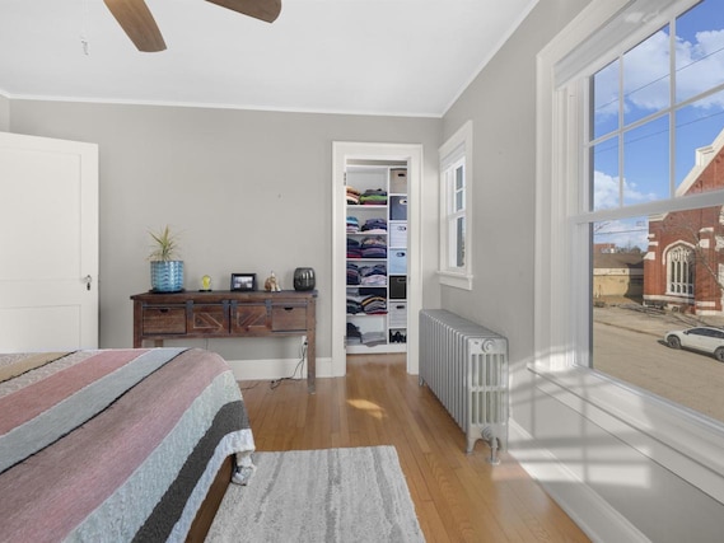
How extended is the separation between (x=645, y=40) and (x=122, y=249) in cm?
369

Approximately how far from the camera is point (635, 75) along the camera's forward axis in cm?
138

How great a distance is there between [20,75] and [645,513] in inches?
175

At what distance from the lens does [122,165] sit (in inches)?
127

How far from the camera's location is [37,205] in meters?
2.86

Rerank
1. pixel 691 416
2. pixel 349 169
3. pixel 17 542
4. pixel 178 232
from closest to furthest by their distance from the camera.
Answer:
pixel 17 542 → pixel 691 416 → pixel 178 232 → pixel 349 169

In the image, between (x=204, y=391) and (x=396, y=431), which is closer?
(x=204, y=391)

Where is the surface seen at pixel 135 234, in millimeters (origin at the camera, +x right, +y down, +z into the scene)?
(-1960, -321, 3237)

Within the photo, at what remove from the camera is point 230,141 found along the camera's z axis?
3.29 metres

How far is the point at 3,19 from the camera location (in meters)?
2.14

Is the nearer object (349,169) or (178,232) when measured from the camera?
(178,232)

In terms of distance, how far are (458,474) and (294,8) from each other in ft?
8.53

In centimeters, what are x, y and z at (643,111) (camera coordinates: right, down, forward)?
(103, -59, 134)

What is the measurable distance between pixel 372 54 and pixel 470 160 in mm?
980

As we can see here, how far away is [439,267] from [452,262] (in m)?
0.16

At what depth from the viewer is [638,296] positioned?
1418 millimetres

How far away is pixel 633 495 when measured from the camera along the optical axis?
129cm

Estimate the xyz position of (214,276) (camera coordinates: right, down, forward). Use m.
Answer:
(-1.30, 0.04, 3.30)

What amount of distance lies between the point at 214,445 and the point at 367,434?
1104 mm

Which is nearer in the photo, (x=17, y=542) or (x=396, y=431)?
(x=17, y=542)

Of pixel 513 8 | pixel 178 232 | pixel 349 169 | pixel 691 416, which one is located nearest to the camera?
pixel 691 416

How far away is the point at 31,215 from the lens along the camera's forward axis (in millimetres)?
2839

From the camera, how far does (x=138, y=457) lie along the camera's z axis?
89 cm
